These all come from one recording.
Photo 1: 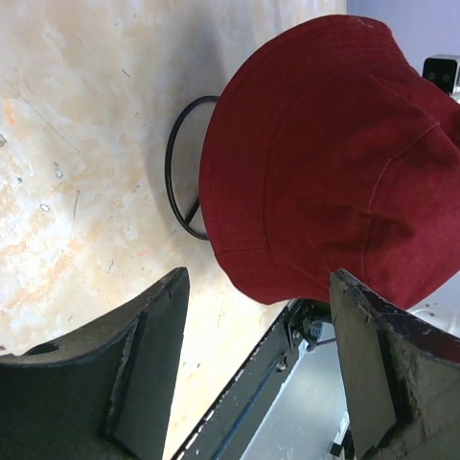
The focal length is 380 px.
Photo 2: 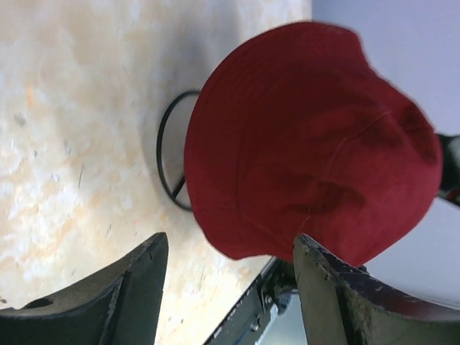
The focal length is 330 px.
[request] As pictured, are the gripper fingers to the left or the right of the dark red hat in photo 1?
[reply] left
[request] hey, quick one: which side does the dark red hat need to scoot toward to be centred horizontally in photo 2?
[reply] left
